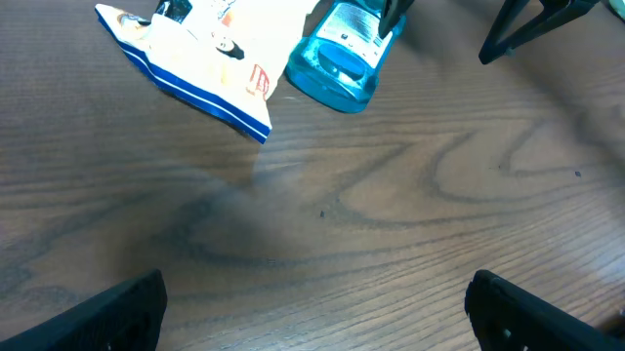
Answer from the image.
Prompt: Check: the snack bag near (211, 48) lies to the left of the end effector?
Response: yes

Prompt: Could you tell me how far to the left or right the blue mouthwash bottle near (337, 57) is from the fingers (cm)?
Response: 2 cm right

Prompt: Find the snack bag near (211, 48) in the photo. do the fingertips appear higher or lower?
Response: lower

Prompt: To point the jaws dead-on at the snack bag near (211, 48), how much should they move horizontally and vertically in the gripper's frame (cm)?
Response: 7 cm left and 6 cm up

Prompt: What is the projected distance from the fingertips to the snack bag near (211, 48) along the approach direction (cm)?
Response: approximately 15 cm

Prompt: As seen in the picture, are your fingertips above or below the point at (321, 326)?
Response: above

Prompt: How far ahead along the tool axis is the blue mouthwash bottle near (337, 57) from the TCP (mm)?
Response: approximately 206 mm

